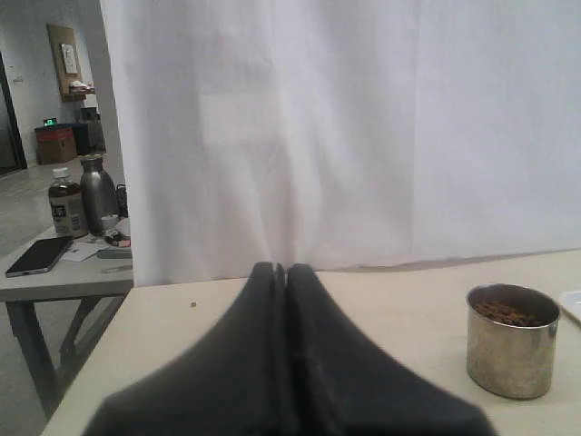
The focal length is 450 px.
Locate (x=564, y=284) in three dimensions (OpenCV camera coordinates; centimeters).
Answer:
(37.6, 11.9, 61.5)

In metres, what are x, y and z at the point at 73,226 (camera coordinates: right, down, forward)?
(-0.475, 0.064, 0.992)

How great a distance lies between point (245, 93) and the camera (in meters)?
0.63

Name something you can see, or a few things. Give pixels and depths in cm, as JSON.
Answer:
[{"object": "side table", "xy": [54, 273], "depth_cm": 81.8}, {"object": "mug", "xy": [510, 355], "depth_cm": 41.3}]

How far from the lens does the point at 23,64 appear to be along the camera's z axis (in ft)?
14.35

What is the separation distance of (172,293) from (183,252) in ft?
0.21

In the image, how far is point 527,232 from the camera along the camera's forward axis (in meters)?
0.71

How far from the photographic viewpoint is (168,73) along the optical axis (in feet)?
2.04

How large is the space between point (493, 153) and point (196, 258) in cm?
48.2

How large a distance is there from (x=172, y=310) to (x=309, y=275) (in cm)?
57.8

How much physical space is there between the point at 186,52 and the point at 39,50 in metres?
4.75

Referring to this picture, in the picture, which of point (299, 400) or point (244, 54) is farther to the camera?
point (244, 54)

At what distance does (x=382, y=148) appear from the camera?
0.67 metres

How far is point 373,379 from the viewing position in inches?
2.52

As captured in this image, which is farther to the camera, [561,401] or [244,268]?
[244,268]

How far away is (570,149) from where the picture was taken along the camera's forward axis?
2.209ft

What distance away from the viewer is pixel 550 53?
24.99 inches

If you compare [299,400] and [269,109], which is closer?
[299,400]
